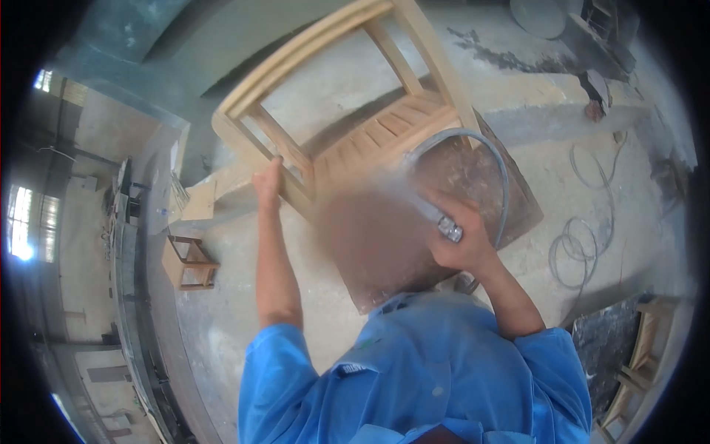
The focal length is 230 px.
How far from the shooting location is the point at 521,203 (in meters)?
0.606

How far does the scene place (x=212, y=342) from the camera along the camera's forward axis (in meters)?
2.088

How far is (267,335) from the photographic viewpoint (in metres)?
0.286

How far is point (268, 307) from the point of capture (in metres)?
0.332

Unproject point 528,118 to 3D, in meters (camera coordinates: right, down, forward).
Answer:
(0.957, -0.587, 0.900)

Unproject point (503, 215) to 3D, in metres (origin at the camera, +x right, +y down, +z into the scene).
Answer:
(0.251, -0.014, 0.333)

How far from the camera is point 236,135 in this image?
15.62 inches

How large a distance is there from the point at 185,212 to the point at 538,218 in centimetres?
228.9

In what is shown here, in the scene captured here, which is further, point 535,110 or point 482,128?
point 535,110

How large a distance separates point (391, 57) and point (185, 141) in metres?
2.435

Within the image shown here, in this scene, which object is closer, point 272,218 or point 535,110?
point 272,218

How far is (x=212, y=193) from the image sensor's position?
4.478 ft

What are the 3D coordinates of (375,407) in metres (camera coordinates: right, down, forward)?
(0.018, 0.184, 0.172)

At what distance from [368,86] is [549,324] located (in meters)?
2.357

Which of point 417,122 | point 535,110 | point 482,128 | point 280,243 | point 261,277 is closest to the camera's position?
point 261,277

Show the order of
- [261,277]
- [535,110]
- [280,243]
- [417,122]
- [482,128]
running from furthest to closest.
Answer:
[535,110] > [482,128] > [417,122] > [280,243] > [261,277]

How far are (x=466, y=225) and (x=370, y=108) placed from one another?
77.5 centimetres

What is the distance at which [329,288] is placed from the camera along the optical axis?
1473mm

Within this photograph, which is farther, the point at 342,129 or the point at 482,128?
the point at 342,129

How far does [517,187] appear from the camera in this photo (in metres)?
0.620

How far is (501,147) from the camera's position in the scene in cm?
66.6

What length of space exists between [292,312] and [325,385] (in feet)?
0.457

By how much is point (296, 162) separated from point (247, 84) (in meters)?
0.399
